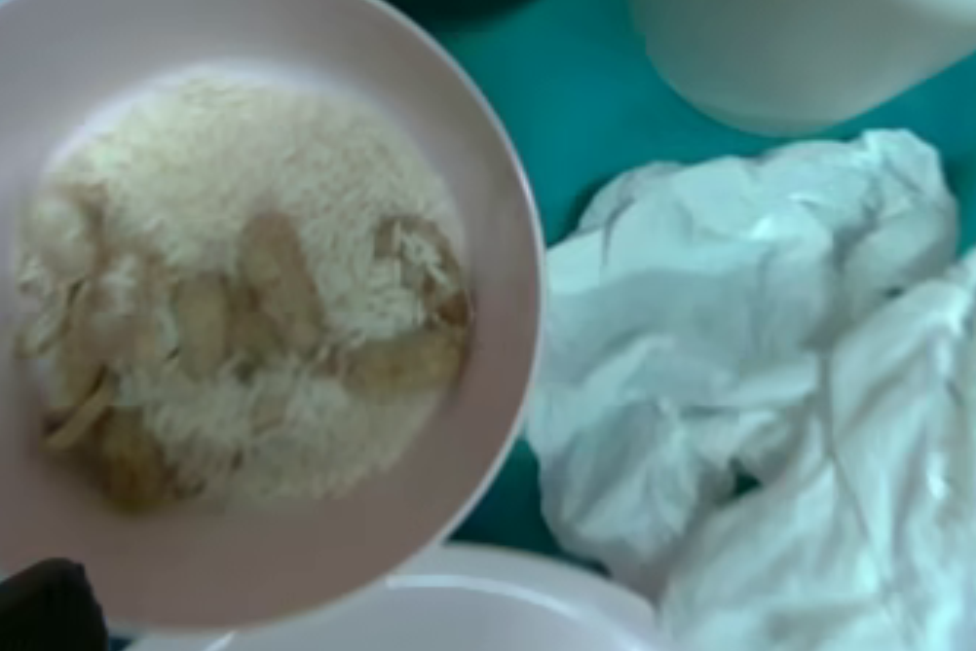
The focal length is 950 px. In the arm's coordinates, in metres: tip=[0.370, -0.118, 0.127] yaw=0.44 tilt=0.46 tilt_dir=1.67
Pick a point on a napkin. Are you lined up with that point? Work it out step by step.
Napkin: at (796, 480)
Going straight down, the gripper lands at: (479, 458)
Error right in the picture ≈ 0.064 m
Error up in the picture ≈ -0.008 m
Picture right, in the arm's axes = (cos(yaw), sin(yaw)) = (cos(0.44), sin(0.44)) = (0.905, 0.426)
Picture up, in the arm's axes = (-sin(yaw), cos(yaw)) = (-0.426, 0.905)
Move = error right × picture right + error up × picture up = 0.064 × (0.905, 0.426) + (-0.008) × (-0.426, 0.905) = (0.061, 0.020) m
New position = tip + move = (0.370, -0.118) + (0.061, 0.020) = (0.431, -0.098) m
Distance to move = √(0.061² + 0.020²) = 0.064 m
Lined up (within 0.02 m)? 0.064 ≥ 0.02, so no
